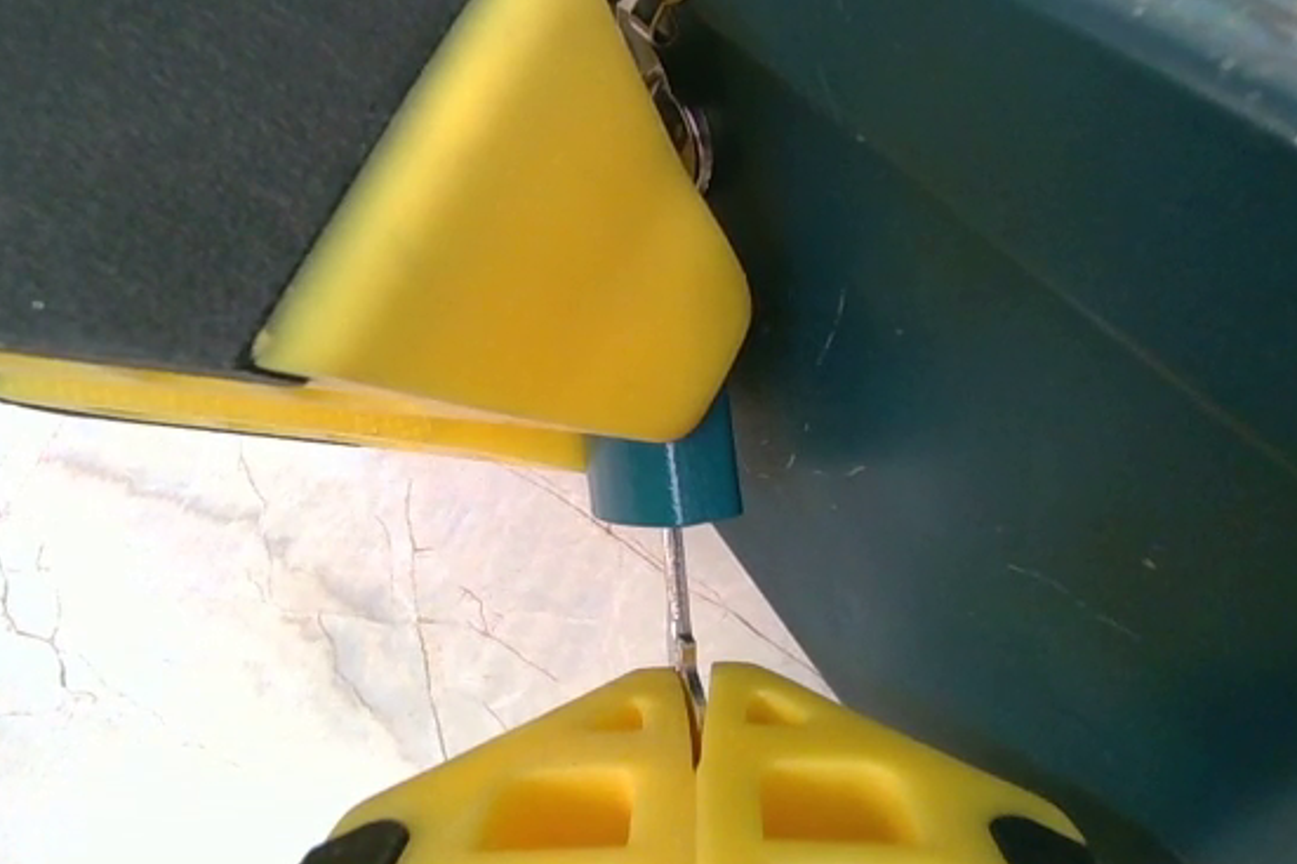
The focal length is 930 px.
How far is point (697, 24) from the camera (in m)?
0.082
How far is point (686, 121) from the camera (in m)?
0.090
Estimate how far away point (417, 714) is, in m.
0.165
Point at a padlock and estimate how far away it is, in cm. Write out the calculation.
Position in the image: (664, 481)
Opposite edges: (589, 474), (736, 455)
Apparent span = sqrt((736 - 589)^2 + (474 - 455)^2) = 148 px
Actual span: about 1.4 cm
Distance = focal length * actual span / apparent span = 930 * 1.4 / 148 = 8.8 cm
